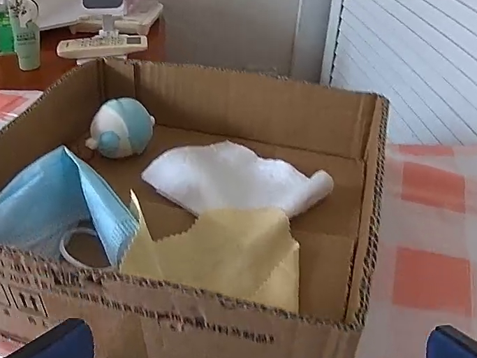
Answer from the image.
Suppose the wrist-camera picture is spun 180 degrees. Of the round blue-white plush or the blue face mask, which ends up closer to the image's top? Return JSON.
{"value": "the blue face mask"}
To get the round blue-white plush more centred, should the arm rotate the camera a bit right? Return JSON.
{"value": "no"}
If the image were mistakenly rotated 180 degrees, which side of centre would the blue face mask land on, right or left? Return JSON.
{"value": "right"}
